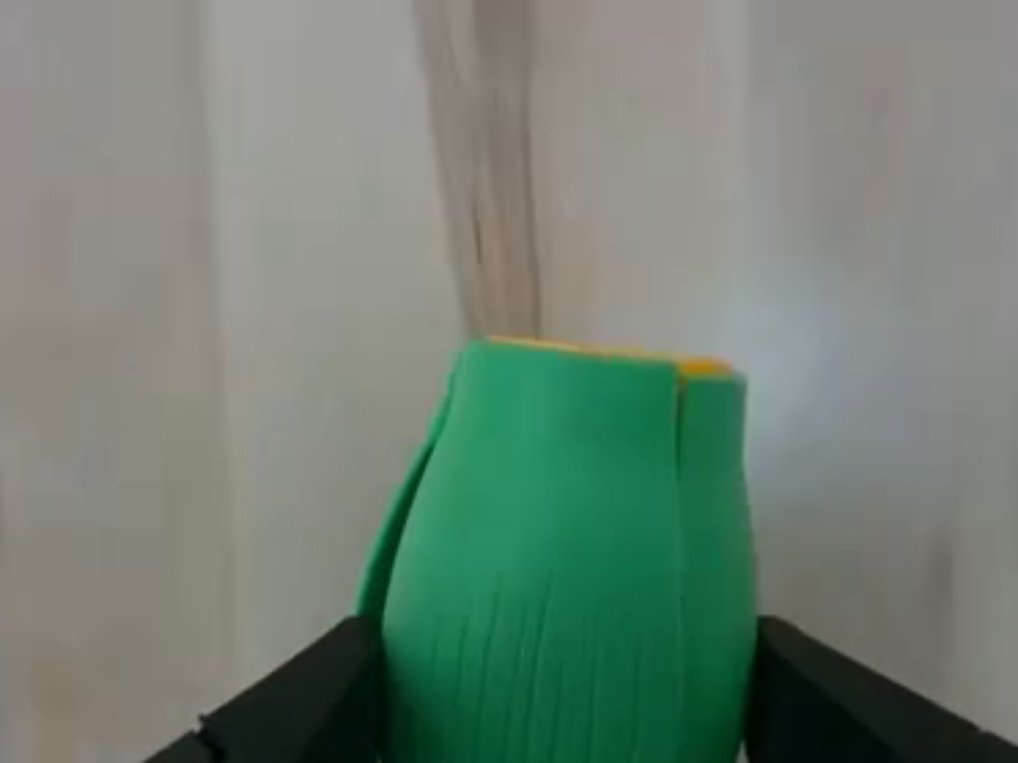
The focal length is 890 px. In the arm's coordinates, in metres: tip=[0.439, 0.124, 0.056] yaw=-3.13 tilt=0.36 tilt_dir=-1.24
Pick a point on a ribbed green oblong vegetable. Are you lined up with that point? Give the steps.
Ribbed green oblong vegetable: at (558, 660)
Spot straight below the gripper: (559, 658)
Offset right in the image ≈ 0.001 m
Offset up in the image ≈ 0.002 m
Image right, in the arm's axes = (cos(yaw), sin(yaw)) = (cos(-3.13), sin(-3.13)) = (-1.000, -0.012)
Image up, in the arm's axes = (-sin(yaw), cos(yaw)) = (0.012, -1.000)
Move = offset right × image right + offset up × image up = 0.001 × (-1.000, -0.012) + 0.002 × (0.012, -1.000) = (-0.001, -0.002) m
Goal = tip + move = (0.439, 0.124) + (-0.001, -0.002) = (0.438, 0.122) m
Length of the move = √((-0.001)² + (-0.002)²) = 0.002 m
Lined up (within 0.02 m)? 0.002 < 0.02, so yes
